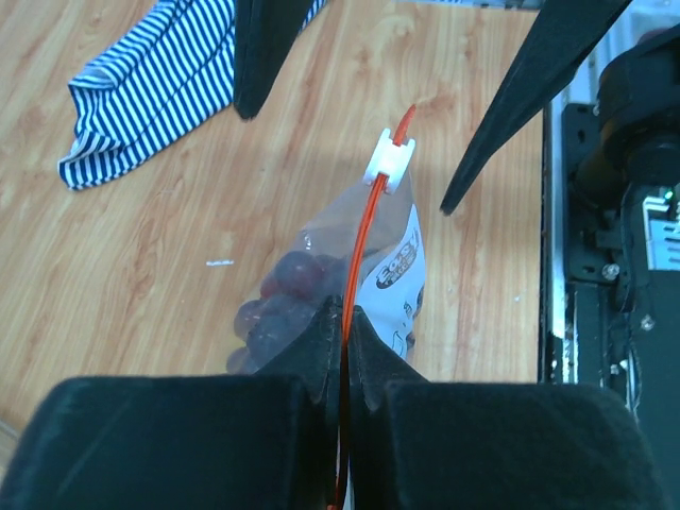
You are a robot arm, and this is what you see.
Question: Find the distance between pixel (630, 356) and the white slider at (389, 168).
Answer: ~14 in.

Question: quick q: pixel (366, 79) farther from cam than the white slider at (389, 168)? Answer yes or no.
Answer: Yes.

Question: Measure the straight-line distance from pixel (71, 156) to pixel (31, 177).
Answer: ~3 in.

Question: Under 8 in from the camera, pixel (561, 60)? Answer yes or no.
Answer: Yes.

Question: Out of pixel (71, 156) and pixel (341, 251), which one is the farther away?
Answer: Pixel (71, 156).

